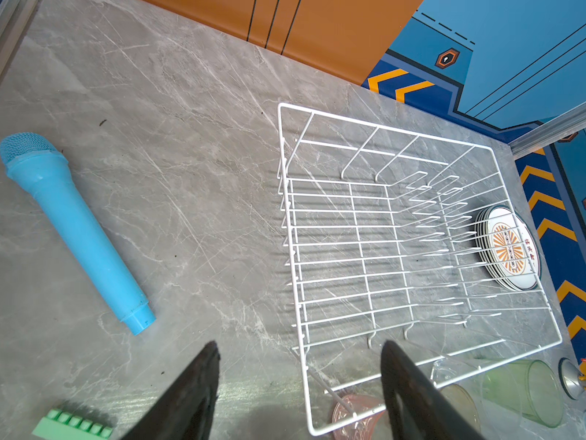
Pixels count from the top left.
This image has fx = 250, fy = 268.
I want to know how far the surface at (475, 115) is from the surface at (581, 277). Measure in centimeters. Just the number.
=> 47.8
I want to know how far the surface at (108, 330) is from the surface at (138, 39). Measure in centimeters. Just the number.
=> 39.6
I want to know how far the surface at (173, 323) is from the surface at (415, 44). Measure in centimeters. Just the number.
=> 63.3
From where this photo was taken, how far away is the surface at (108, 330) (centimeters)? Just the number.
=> 27.9
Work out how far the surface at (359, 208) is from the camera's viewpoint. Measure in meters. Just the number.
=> 0.452
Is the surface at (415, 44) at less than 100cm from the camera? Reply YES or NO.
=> YES
